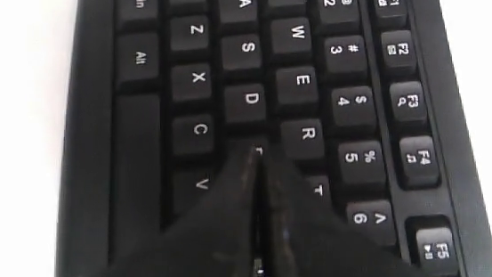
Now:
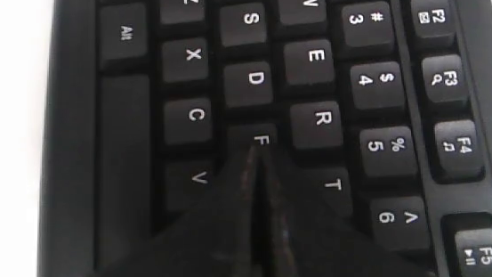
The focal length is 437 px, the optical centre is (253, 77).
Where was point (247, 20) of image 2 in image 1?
[245, 49]
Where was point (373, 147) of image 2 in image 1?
[349, 158]
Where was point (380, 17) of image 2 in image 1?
[355, 48]
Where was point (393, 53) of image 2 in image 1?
[366, 79]
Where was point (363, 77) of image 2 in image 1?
[341, 99]
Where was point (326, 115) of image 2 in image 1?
[310, 130]
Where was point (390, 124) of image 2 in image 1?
[363, 139]
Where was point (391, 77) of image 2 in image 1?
[364, 99]
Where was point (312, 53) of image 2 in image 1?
[299, 78]
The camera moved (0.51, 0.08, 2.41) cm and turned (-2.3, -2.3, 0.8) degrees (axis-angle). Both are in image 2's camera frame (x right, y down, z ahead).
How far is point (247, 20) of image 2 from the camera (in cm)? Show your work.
In image 1: (245, 49)
Lens distortion: small
Without the rotation = (245, 49) rotated by (2.3, 2.3, -0.8) degrees = (262, 31)
Parallax in x = 262 - 247 = 15 px
Pixels from centre = 262 - 253 = 9 px
Depth = (focal length * move right - pixels from centre * move ahead) / parallax = (437 * 0.51 - 9 * 2.41) / 15 = (222.87 - 21.69) / 15 = 201.18 / 15 = 13.4 cm
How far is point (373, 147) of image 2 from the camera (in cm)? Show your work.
In image 1: (349, 158)
Lens distortion: small
Without the rotation = (349, 158) rotated by (2.3, 2.3, -0.8) degrees = (368, 139)
Parallax in y = 139 - 147 = -8 px, too small to triangulate
Estimated depth ~ 12.6 cm
